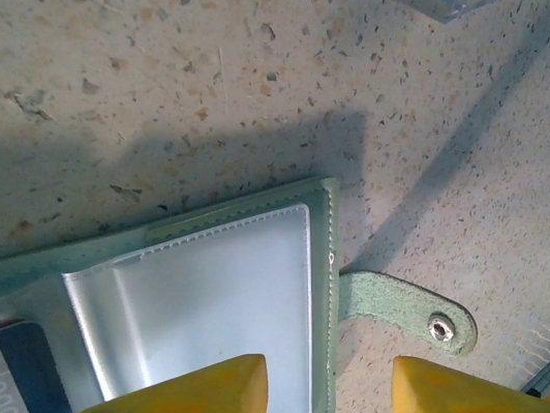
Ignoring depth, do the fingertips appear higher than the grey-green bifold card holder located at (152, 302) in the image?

No.

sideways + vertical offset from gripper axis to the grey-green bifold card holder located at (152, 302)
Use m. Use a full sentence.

In its own frame, the gripper should go toward the grey-green bifold card holder by 0.042 metres left and 0.014 metres up.

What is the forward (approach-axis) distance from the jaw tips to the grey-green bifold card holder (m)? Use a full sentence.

Projected onto the approach axis, the distance from the fingertips to the grey-green bifold card holder comes to 0.008 metres.

